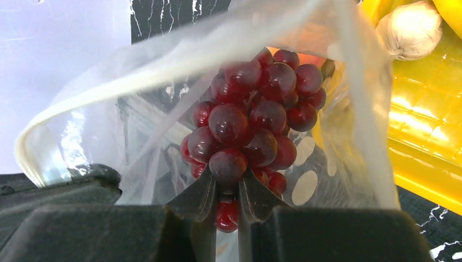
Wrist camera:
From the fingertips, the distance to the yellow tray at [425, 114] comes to 21.5 centimetres.
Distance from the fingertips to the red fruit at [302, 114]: 5.9 centimetres.
